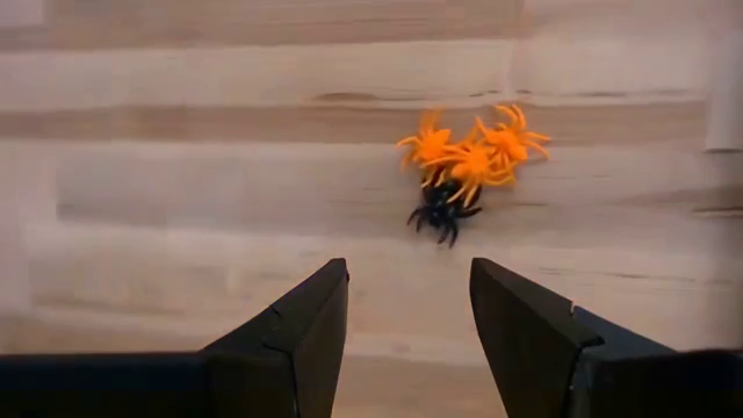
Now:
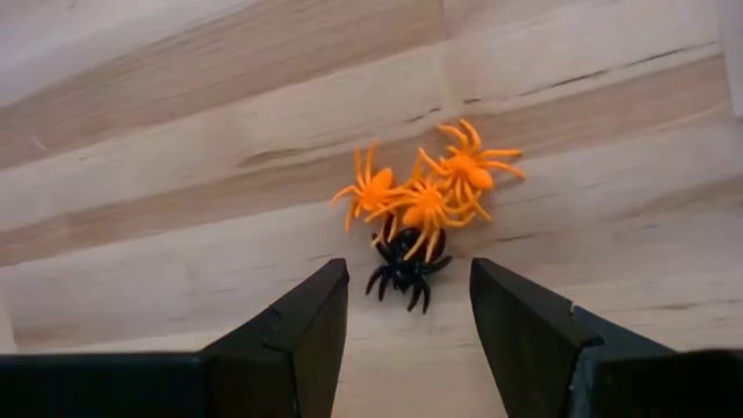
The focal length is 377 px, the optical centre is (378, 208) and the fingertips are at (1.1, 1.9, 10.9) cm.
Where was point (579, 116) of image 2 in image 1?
[600, 122]
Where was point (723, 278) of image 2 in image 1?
[667, 260]
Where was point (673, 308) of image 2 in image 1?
[631, 277]
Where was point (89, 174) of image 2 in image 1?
[172, 75]
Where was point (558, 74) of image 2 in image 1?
[594, 87]
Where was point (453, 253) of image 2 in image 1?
[482, 206]
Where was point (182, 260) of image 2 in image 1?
[243, 169]
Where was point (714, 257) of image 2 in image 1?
[665, 245]
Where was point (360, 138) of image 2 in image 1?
[428, 100]
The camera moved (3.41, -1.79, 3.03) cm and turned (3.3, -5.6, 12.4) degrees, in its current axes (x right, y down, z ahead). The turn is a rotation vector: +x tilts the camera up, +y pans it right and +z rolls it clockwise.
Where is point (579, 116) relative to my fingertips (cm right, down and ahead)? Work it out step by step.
Match in image 1: (600, 122)
Lens distortion: small
Corrected for the turn = (600, 122) rotated by (-3.3, 5.6, -12.4) degrees = (625, 88)
Disparity in x = 625 - 579 = 46 px
Pixels from centre = 625 - 378 = 247 px
Depth = (focal length * move right - pixels from centre * move ahead) / disparity = (377 * 3.41 - 247 * 3.03) / 46 = (1285.57 - 748.41) / 46 = 537.16 / 46 = 11.7 cm
Right of the camera = (x - centre x) * depth / focal length = (579 - 378) * 11.7 / 377 = 6.2 cm
Down from the camera = (y - centre y) * depth / focal length = (116 - 208) * 11.7 / 377 = -2.9 cm
Offset = (right, down, depth) - fingertips = (6.2, -2.9, 11.7) - (1.1, 1.9, 10.9) = (5.1, -4.8, 0.8) cm
Between the fingers? no
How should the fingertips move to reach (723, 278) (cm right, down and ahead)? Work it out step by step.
Match in image 1: (667, 260)
Lens distortion: small
Corrected for the turn = (667, 260) rotated by (-3.3, 5.6, -12.4) degrees = (739, 214)
Disparity in y = 214 - 278 = -64 px
Pixels from centre = 214 - 208 = 6 px
Depth = (focal length * move down - pixels from centre * move ahead) / disparity = (377 * (-1.79) - 6 * 3.03) / (-64) = (-674.83 - 18.18) / (-64) = -693.01 / (-64) = 10.8 cm
Right of the camera = (x - centre x) * depth / focal length = (723 - 378) * 10.8 / 377 = 9.9 cm
Down from the camera = (y - centre y) * depth / focal length = (278 - 208) * 10.8 / 377 = 2.0 cm
Offset = (right, down, depth) - fingertips = (9.9, 2.0, 10.8) - (1.1, 1.9, 10.9) = (8.8, 0.1, -0.1) cm
Between the fingers? no
